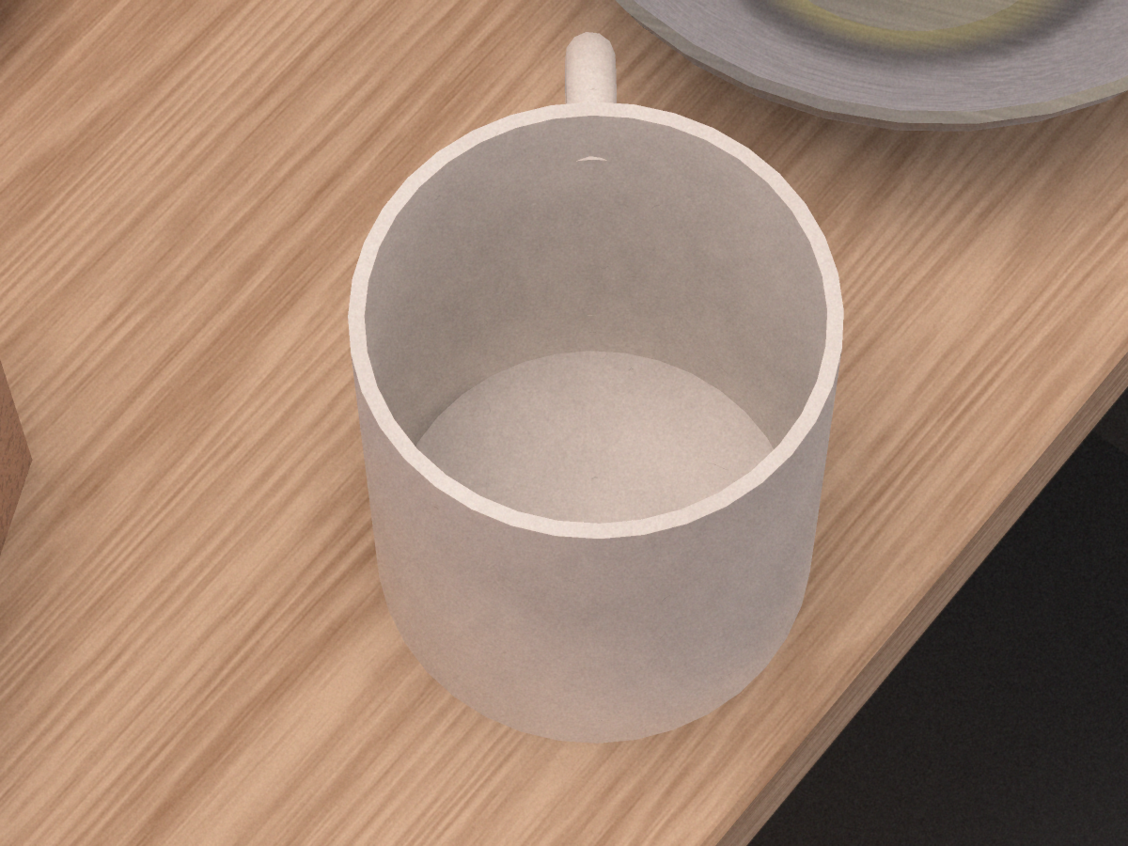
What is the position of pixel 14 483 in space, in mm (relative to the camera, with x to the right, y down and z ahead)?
(-114, 13, 725)

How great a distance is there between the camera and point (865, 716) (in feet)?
5.539

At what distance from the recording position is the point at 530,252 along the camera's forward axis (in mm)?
699

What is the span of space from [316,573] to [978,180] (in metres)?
0.170

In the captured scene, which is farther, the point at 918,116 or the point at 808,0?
the point at 808,0

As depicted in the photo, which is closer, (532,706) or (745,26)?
(532,706)

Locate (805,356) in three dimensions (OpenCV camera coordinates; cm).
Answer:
(4.7, -1.3, 67.6)

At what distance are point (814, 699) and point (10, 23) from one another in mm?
240

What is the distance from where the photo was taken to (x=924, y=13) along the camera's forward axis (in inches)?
30.69

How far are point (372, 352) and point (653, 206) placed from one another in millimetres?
66

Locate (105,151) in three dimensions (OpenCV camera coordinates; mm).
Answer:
(-101, -60, 769)

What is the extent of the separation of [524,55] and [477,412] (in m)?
0.092

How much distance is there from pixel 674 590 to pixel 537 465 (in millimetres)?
92

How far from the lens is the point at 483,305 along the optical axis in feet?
2.330

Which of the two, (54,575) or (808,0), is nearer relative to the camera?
(54,575)

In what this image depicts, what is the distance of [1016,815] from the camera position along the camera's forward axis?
166.5cm

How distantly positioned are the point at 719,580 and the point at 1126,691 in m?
1.077

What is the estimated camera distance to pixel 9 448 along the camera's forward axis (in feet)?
2.348

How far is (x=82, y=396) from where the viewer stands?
2.434ft

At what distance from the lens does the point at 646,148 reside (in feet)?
2.182

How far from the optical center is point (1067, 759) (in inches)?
66.06
